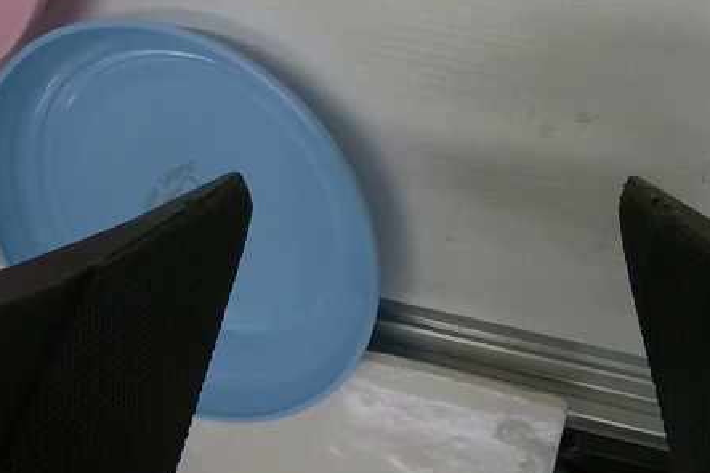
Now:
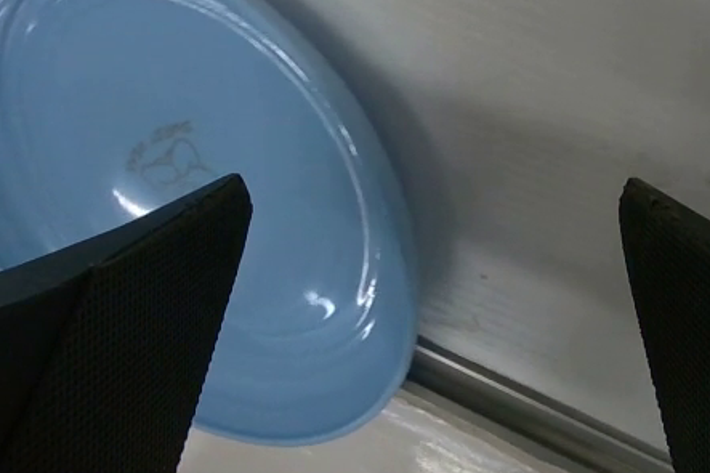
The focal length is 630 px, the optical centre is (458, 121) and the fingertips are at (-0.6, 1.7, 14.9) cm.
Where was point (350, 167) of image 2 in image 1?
[326, 184]
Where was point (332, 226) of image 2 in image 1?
[312, 237]
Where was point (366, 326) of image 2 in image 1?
[340, 311]
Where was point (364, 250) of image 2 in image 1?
[337, 252]
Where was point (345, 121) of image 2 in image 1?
[320, 144]
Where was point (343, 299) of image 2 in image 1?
[321, 294]
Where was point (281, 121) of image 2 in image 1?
[272, 156]
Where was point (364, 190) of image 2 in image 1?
[337, 202]
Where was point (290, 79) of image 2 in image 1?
[278, 120]
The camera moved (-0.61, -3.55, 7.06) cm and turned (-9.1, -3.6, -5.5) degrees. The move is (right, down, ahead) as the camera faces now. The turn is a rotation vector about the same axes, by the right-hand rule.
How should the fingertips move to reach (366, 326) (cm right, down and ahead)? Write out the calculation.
In image 1: (340, 311)
Lens distortion: small
With the camera's turn undone = (340, 311) rotated by (9.1, 3.6, 5.5) degrees = (372, 195)
Shift in y = 195 − 326 = -131 px
Pixels from centre = 195 − 121 = 74 px
Depth = (focal length × move down − pixels from centre × move ahead) / shift = (630 × (-3.55) − 74 × 7.06) / (-131) = (-2236.5 − 522.44) / (-131) = -2758.94 / (-131) = 21.1 cm
Right of the camera = (x − centre x) × depth / focal length = (366 − 458) × 21.1 / 630 = -3.1 cm
Down from the camera = (y − centre y) × depth / focal length = (326 − 121) × 21.1 / 630 = 6.9 cm
From the fingertips = (right, down, depth) − fingertips = (-3.1, 6.9, 21.1) − (-0.6, 1.7, 14.9) = (-2.5, 5.2, 6.2) cm
Would the fingertips close on that exact spot? no
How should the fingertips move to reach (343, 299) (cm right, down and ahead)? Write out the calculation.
In image 1: (321, 294)
Lens distortion: small
With the camera's turn undone = (321, 294) rotated by (9.1, 3.6, 5.5) degrees = (355, 177)
Shift in y = 177 − 299 = -122 px
Pixels from centre = 177 − 121 = 56 px
Depth = (focal length × move down − pixels from centre × move ahead) / shift = (630 × (-3.55) − 56 × 7.06) / (-122) = (-2236.5 − 395.36) / (-122) = -2631.86 / (-122) = 21.6 cm
Right of the camera = (x − centre x) × depth / focal length = (343 − 458) × 21.6 / 630 = -3.9 cm
Down from the camera = (y − centre y) × depth / focal length = (299 − 121) × 21.6 / 630 = 6.1 cm
From the fingertips = (right, down, depth) − fingertips = (-3.9, 6.1, 21.6) − (-0.6, 1.7, 14.9) = (-3.3, 4.4, 6.7) cm
Would the fingertips close on that exact spot? no
